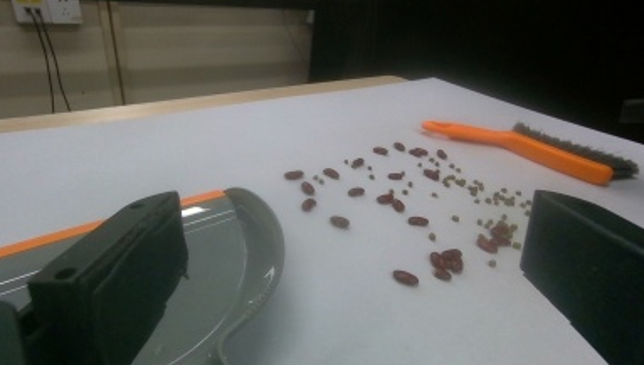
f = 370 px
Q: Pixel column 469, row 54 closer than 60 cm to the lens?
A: no
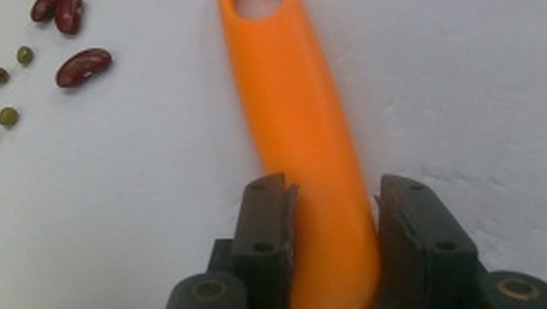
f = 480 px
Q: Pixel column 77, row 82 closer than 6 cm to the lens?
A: no
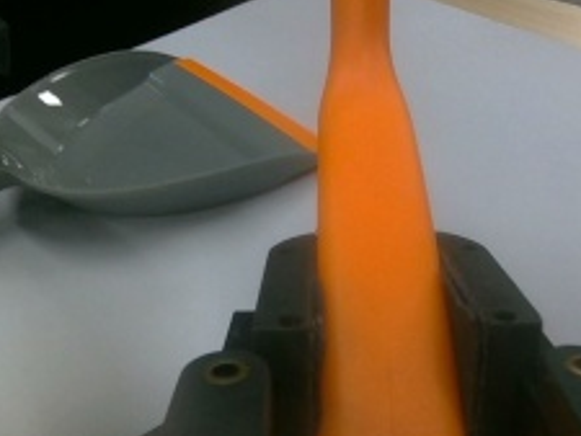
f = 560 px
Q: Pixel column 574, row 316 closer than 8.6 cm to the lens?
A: no
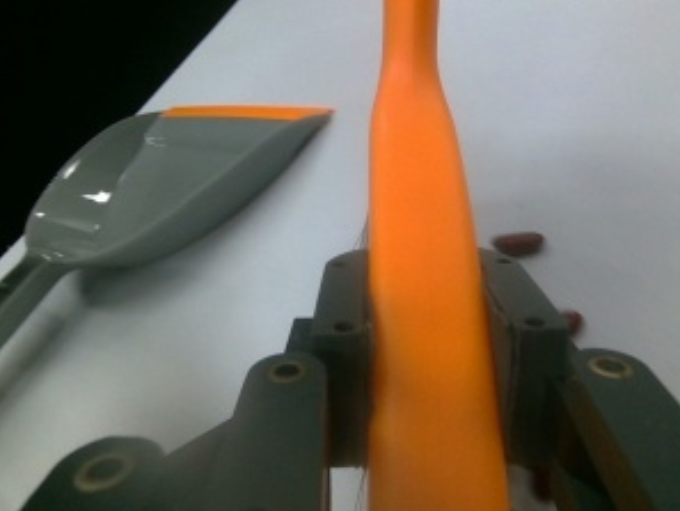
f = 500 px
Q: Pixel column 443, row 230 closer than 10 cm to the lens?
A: yes
